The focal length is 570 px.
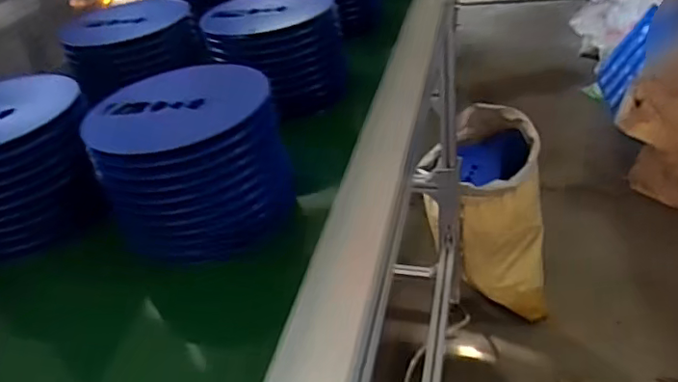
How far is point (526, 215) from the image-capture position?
1665 mm

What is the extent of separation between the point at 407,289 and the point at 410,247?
0.38 meters

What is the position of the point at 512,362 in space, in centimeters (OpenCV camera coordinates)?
(52.0, 51.1, 170.0)

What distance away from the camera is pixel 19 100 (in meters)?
0.59

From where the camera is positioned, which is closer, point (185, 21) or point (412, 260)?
point (185, 21)

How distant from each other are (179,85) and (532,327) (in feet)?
5.20

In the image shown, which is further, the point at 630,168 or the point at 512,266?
the point at 630,168

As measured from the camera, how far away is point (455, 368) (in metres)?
1.77

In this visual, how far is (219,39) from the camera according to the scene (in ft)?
2.43

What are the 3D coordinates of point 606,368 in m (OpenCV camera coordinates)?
(0.798, 0.530, 1.697)

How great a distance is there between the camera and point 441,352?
53.27 inches

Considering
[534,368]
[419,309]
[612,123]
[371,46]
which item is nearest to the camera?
[371,46]

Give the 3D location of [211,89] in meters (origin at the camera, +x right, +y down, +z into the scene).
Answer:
(-0.123, -0.098, 0.549)

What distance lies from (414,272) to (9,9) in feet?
4.67

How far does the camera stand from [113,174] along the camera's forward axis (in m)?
0.50

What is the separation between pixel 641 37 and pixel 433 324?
71.38 inches

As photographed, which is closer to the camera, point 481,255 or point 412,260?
point 481,255

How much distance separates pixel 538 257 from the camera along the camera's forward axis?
5.904ft

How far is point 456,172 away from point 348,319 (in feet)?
4.02

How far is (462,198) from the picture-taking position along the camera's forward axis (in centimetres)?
171.7

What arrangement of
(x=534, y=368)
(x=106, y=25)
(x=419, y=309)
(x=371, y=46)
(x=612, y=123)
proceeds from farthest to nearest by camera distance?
(x=612, y=123)
(x=419, y=309)
(x=534, y=368)
(x=371, y=46)
(x=106, y=25)

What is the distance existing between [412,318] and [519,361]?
358 millimetres

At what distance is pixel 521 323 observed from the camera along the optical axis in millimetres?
1842
